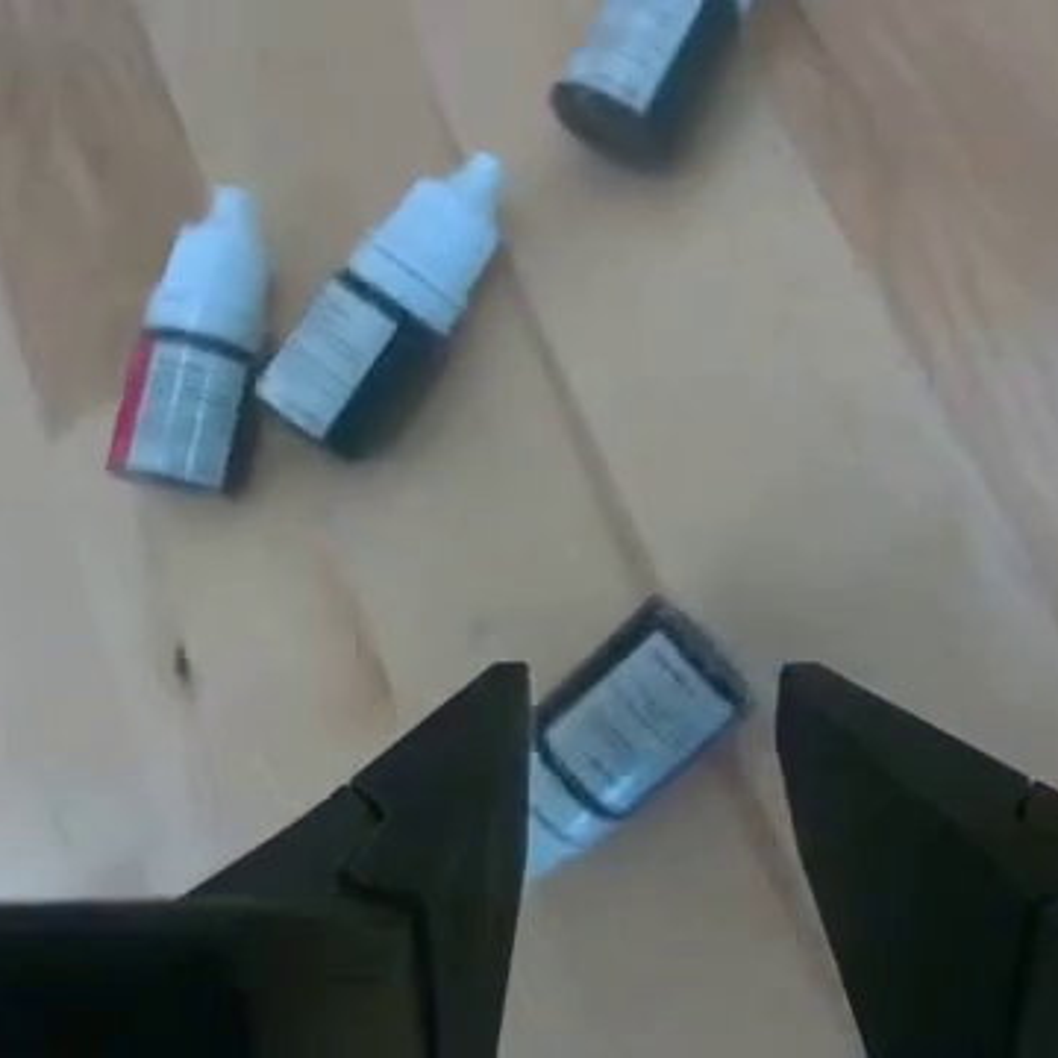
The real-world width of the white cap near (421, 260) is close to 1.4 cm.
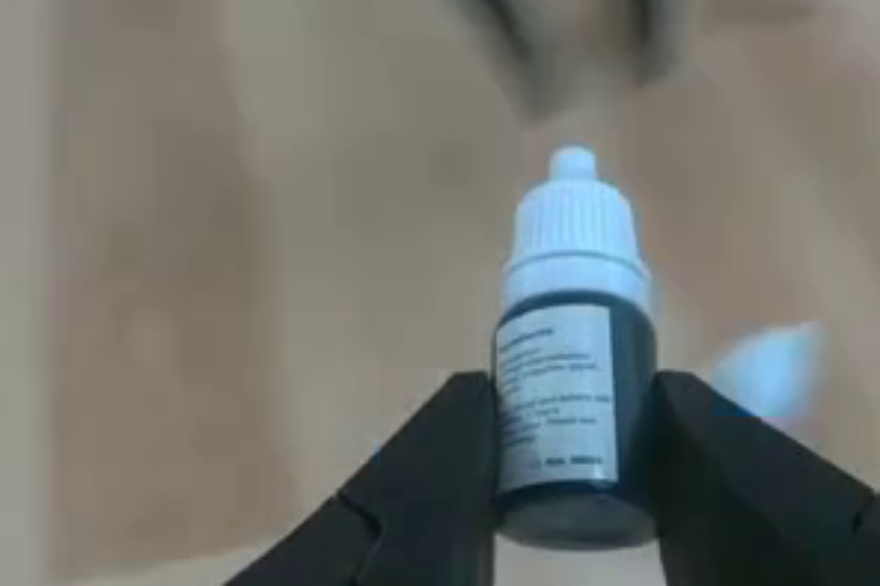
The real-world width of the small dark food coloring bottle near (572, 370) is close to 1.7 cm.
